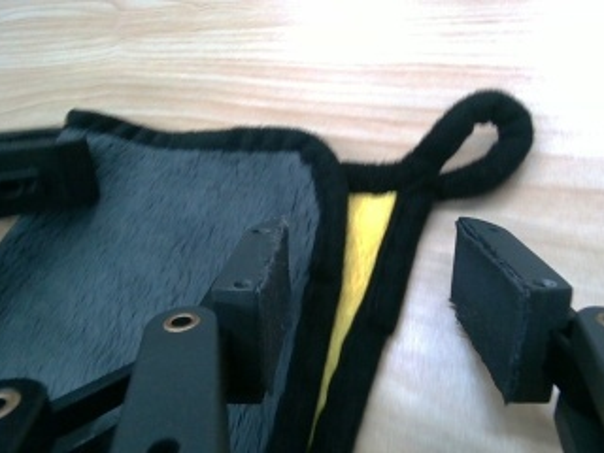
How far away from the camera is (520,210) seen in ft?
0.371

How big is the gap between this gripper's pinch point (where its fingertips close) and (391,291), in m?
0.014

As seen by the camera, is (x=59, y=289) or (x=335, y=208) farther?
(x=59, y=289)

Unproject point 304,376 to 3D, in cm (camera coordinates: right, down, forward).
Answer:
(0.1, 3.9, 10.6)

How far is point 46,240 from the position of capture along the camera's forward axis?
17.1 centimetres

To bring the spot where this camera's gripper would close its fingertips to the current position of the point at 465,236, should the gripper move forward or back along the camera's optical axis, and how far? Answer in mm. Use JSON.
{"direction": "back", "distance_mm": 27}

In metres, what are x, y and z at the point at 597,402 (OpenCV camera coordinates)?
(0.040, 0.024, 0.052)

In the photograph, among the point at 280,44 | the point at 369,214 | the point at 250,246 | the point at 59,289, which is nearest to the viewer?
the point at 250,246

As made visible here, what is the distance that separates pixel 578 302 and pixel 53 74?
0.995ft

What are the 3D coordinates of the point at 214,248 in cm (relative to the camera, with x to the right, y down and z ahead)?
(-2.7, 0.7, 13.1)

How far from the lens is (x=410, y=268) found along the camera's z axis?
117 millimetres

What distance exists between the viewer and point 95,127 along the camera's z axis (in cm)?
18.3

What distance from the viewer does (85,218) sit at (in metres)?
0.170

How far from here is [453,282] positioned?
0.348ft

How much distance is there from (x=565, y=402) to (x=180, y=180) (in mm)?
141

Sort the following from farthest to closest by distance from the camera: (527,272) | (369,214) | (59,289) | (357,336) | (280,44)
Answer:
(280,44)
(59,289)
(369,214)
(357,336)
(527,272)

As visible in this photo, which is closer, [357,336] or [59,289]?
[357,336]

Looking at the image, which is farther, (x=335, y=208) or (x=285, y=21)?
(x=285, y=21)

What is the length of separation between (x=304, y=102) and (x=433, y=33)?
0.059m

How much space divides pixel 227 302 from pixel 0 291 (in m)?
0.143

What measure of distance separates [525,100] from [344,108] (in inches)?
2.56

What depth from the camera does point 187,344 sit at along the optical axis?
2.50 inches

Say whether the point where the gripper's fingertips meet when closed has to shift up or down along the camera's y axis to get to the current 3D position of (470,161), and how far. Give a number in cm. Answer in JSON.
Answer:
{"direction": "up", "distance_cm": 2.7}

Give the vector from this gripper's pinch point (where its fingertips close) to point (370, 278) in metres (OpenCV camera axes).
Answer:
(0.001, 0.009, 0.007)

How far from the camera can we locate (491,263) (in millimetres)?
73

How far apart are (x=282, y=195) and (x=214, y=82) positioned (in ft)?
0.320

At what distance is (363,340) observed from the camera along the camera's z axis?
4.35 inches
